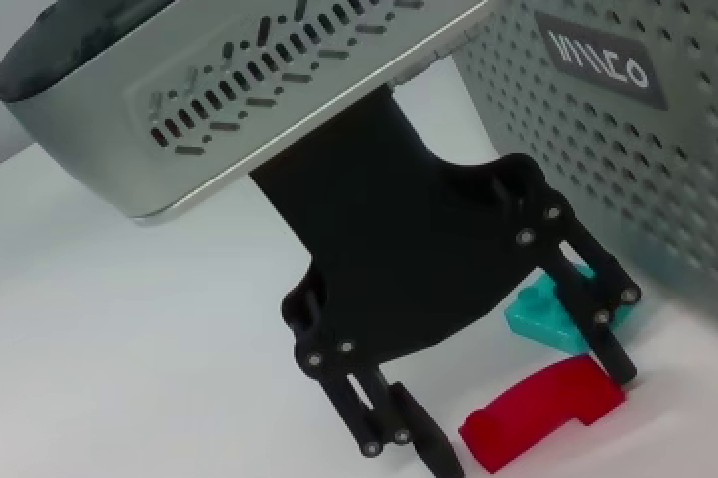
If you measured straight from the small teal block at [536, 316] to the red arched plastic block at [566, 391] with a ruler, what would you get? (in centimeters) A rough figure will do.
About 4 cm
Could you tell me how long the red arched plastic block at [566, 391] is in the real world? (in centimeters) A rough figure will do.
About 5 cm
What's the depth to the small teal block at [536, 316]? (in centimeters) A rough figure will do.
About 40 cm
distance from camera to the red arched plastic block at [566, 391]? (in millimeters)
About 366 mm
